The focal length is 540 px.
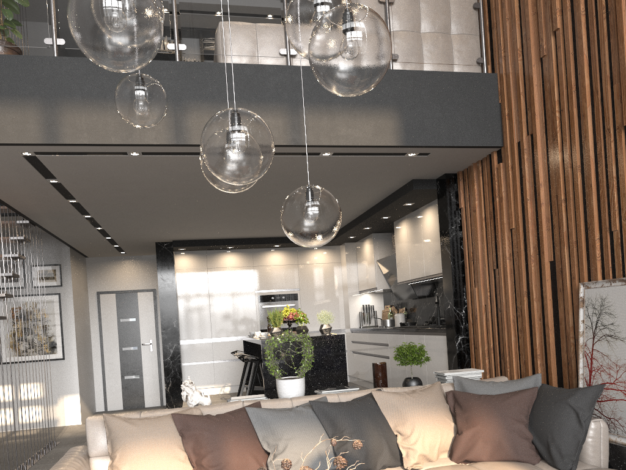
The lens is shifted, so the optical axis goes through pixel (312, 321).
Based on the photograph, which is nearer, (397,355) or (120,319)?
(397,355)

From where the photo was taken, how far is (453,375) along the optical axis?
411cm

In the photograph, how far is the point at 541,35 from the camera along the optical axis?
3.83 m

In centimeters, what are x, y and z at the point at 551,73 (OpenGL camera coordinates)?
(167, 175, -375)

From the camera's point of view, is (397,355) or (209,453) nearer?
(209,453)

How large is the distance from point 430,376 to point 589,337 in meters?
2.43

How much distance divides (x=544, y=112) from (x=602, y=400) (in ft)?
6.85

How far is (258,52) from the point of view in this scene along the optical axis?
13.3ft

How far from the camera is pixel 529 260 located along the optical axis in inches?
163

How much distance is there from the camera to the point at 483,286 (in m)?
4.85

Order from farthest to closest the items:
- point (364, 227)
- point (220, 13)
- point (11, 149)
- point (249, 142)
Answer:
point (364, 227) > point (220, 13) > point (11, 149) > point (249, 142)

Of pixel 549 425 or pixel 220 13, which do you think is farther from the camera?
pixel 220 13

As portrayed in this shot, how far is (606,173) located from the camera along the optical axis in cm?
336

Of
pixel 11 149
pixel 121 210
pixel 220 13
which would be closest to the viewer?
pixel 11 149

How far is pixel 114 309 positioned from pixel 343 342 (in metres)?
5.13

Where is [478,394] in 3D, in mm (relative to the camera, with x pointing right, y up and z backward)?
(1114, -486, -3606)

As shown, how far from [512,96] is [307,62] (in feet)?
5.37

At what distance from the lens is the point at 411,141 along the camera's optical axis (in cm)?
423

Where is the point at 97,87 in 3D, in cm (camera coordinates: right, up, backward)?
(-150, 164, -374)

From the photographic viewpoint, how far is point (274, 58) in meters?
4.11

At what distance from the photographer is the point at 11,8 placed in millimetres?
3694

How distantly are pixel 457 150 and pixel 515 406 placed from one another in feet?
7.31

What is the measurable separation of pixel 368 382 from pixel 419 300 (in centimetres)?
151
